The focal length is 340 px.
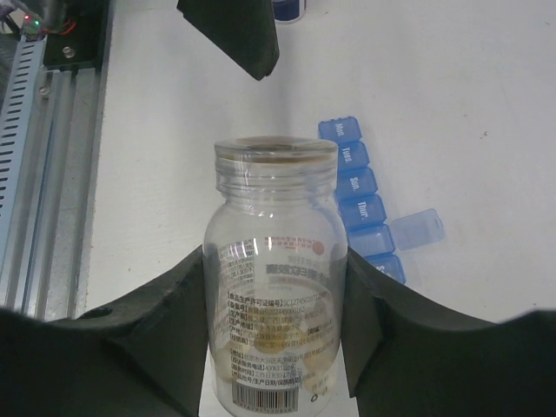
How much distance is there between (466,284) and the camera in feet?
0.978

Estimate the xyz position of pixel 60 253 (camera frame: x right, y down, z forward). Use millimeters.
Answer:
(-218, 42, 333)

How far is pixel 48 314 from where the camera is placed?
0.313m

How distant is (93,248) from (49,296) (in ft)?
0.195

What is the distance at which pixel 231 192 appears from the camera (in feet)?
0.326

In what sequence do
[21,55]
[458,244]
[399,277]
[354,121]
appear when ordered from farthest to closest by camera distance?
1. [21,55]
2. [354,121]
3. [458,244]
4. [399,277]

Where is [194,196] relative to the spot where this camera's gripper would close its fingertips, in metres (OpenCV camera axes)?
(-0.085, -0.032, 0.193)

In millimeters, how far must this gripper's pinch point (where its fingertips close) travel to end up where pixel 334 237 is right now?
45

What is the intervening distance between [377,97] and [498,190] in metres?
0.155

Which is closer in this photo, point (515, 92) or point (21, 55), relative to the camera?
point (515, 92)

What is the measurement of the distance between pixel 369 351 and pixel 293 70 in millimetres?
359

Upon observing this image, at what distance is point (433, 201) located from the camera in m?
0.326

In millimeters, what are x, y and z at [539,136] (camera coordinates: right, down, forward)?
(267, -76, 343)

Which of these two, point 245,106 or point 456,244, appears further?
point 245,106

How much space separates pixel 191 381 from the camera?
104mm

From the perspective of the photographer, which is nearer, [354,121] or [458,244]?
[458,244]

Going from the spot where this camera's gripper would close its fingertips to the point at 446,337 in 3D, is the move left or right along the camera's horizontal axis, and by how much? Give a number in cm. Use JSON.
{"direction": "right", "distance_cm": 2.7}

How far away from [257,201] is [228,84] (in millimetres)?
328

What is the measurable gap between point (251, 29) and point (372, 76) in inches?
10.19

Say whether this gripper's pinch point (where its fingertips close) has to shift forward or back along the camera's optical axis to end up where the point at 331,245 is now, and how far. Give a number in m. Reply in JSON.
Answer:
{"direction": "back", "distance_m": 0.044}

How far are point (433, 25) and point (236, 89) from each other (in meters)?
0.249

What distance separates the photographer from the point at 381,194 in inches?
13.05

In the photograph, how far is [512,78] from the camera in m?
0.369

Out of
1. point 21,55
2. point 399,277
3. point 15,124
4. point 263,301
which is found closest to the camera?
point 263,301

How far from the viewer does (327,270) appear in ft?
0.346

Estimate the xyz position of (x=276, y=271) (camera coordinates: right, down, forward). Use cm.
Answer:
(-0.1, 1.8, 9.9)

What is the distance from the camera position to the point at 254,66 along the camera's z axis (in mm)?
163
